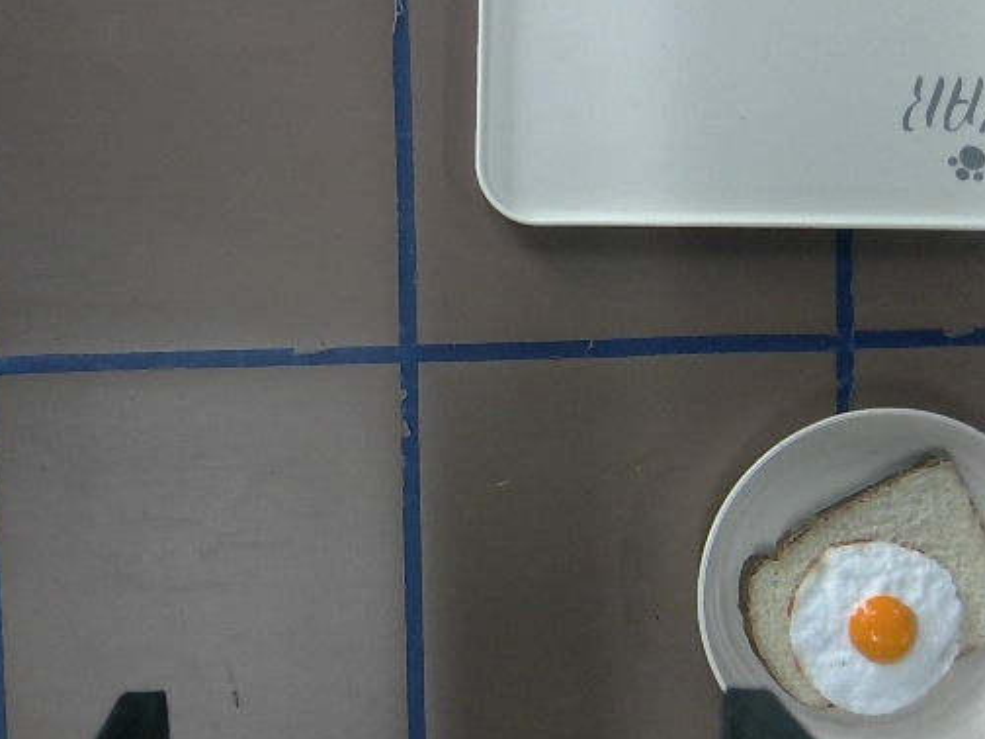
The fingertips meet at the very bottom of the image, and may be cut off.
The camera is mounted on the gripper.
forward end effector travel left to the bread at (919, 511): 319 millimeters
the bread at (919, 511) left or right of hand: right
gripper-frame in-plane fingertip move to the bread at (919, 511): 283 millimeters right, 42 millimeters down
